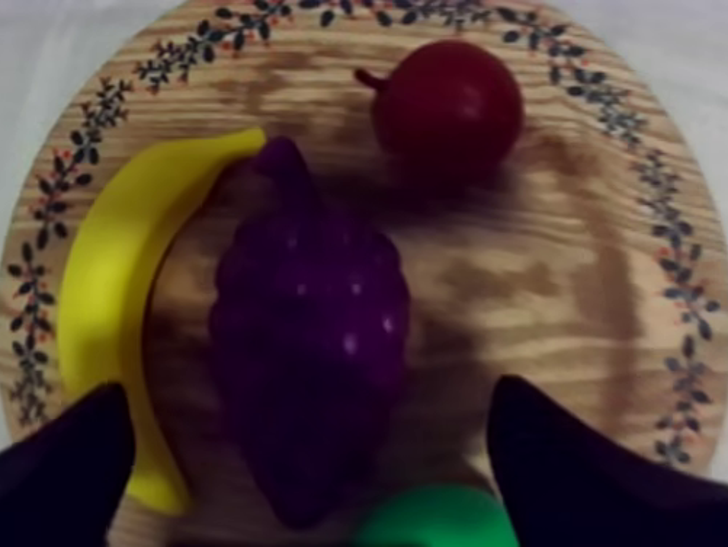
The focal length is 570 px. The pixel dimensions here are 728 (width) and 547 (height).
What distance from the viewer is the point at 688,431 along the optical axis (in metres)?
0.193

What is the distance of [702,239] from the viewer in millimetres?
196

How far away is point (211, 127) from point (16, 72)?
0.111 m

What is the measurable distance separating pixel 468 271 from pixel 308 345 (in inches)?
3.00

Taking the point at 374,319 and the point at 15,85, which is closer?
the point at 374,319

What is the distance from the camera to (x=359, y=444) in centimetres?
16.3

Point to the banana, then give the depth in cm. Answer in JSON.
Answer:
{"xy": [112, 277], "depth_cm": 17.9}

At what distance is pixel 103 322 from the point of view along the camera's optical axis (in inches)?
6.98

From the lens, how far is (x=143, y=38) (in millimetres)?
205

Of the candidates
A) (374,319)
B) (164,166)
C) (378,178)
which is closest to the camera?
(374,319)

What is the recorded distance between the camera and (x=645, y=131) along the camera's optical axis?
0.652ft

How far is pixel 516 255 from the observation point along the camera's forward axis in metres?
0.206

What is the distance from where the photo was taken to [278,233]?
0.532 feet

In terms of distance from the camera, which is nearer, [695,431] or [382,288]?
[382,288]

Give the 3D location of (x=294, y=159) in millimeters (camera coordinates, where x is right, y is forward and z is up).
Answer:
(-22, 173, 36)

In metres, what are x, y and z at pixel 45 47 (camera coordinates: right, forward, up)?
(-0.146, 0.217, 0.106)

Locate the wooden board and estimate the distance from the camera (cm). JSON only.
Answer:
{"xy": [526, 290], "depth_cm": 20.6}

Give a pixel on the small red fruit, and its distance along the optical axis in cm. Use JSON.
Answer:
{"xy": [446, 102], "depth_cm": 17.0}

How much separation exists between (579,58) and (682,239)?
3.20 inches
